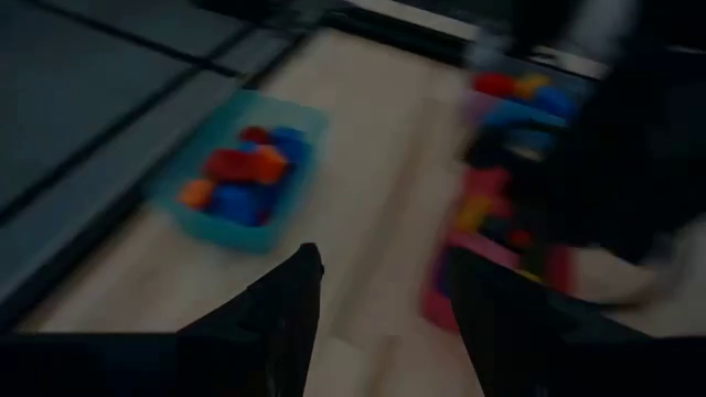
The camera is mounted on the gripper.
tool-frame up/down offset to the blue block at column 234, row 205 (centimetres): 7.4 down
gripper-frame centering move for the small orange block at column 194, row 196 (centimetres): 18.1 left / 6.8 down
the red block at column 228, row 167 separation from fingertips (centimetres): 32.3
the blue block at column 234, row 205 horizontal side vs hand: left
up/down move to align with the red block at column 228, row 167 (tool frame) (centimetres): 4.2 down
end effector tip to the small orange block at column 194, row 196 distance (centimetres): 32.3
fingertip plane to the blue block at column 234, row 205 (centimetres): 24.7
